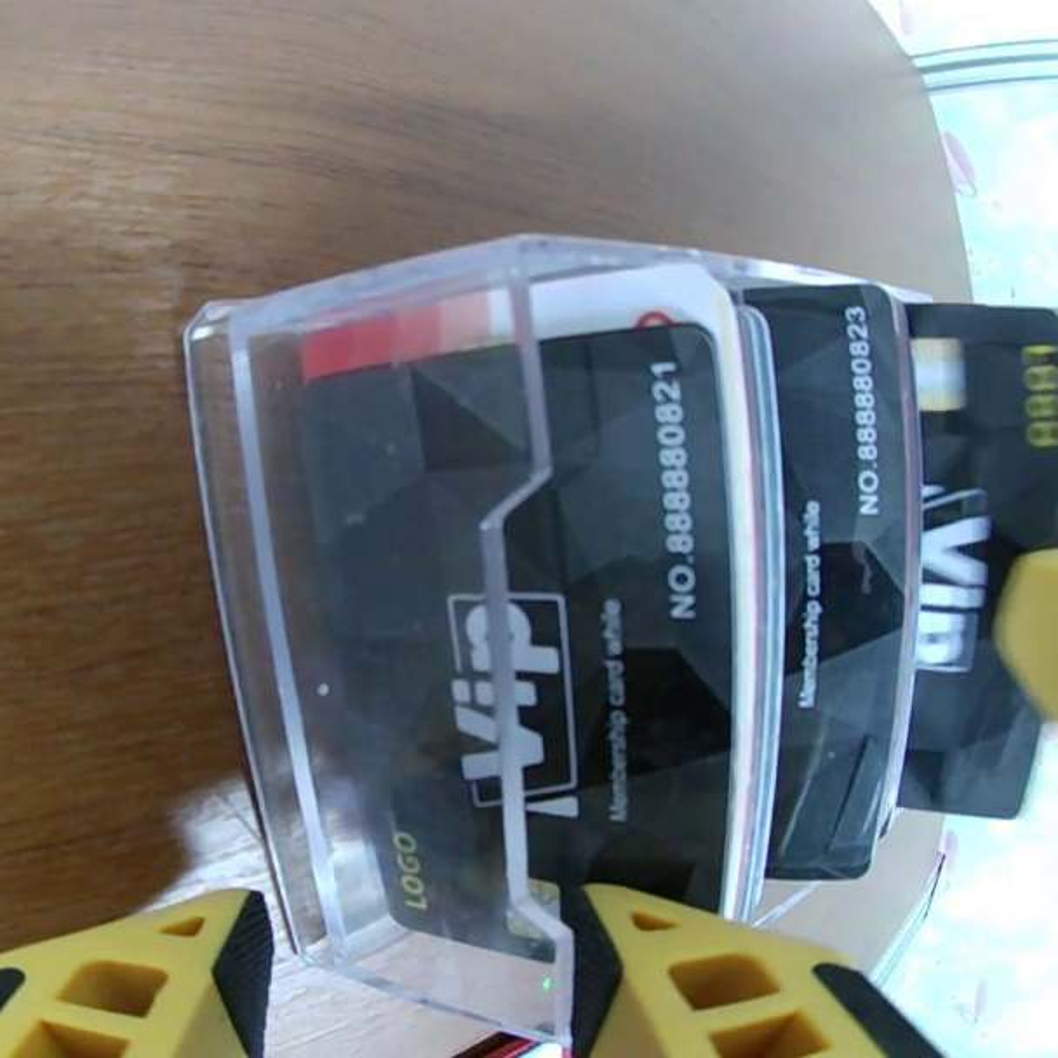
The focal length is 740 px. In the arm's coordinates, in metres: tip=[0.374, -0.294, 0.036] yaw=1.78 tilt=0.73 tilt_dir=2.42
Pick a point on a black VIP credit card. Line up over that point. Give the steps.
Black VIP credit card: at (989, 366)
Going straight down, the gripper lands at: (447, 908)
Offset right in the image ≈ 0.071 m
Offset up in the image ≈ 0.077 m
Image right, in the arm's axes = (cos(yaw), sin(yaw)) = (cos(1.78), sin(1.78)) = (-0.208, 0.978)
Image up, in the arm's axes = (-sin(yaw), cos(yaw)) = (-0.978, -0.208)
Move = offset right × image right + offset up × image up = 0.071 × (-0.208, 0.978) + 0.077 × (-0.978, -0.208) = (-0.090, 0.053) m
Target = tip + move = (0.374, -0.294) + (-0.090, 0.053) = (0.284, -0.241) m
Distance to move = √((-0.090)² + 0.053²) = 0.104 m
Lined up to begin with (within 0.02 m)? 0.104 ≥ 0.02, so no
